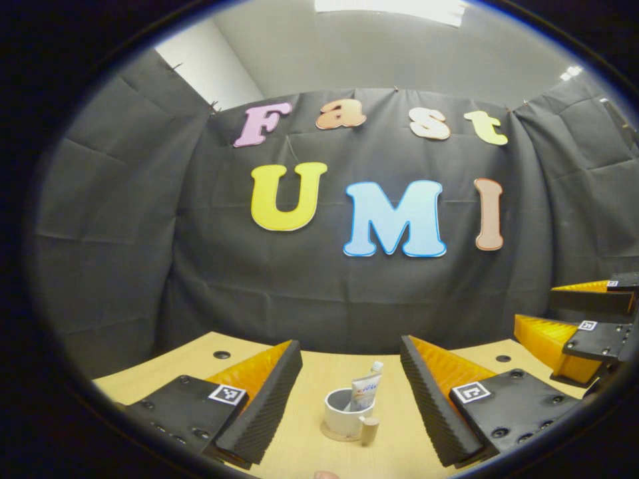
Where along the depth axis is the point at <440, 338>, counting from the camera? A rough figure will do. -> Roughly 68 cm.
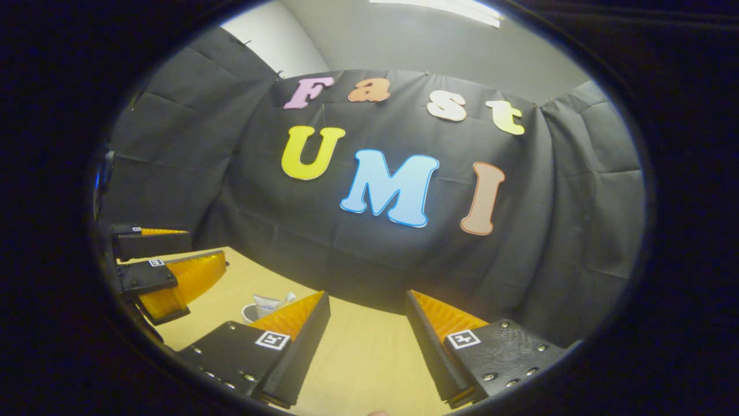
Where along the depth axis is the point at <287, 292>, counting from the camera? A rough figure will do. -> Roughly 52 cm.
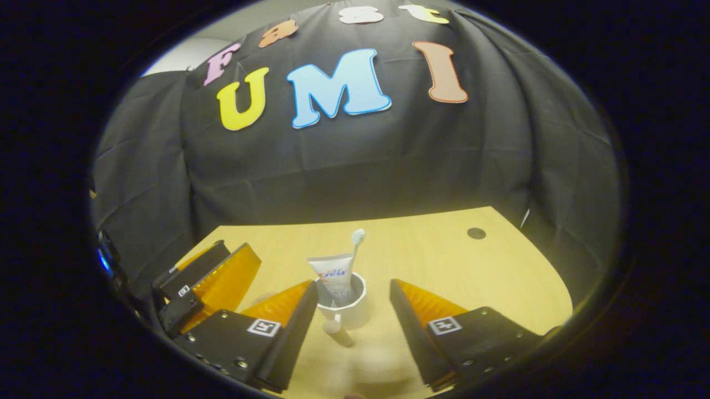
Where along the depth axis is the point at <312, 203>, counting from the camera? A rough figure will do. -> Roughly 65 cm.
